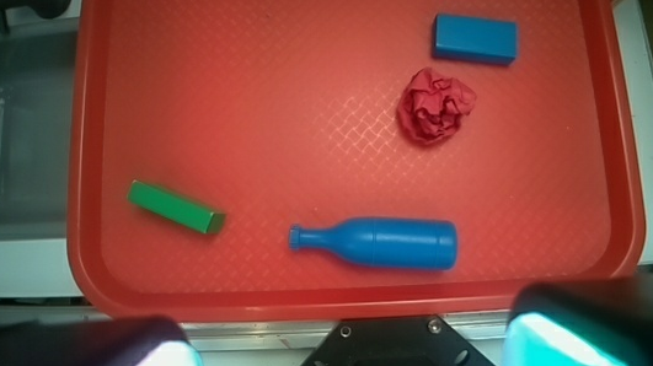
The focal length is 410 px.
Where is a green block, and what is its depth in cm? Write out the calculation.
Position in the image: (175, 206)
Edge pixels: (131, 188), (220, 227)
Size in the image = √((220 − 131)² + (227 − 188)²) = 97 px
Actual size ≈ 6.8 cm
Depth = focal length × actual size / size in the image = 410 × 6.8 / 97 = 28.7 cm
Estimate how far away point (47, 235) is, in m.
0.308
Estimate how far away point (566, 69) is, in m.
0.315
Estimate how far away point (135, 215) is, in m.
0.295
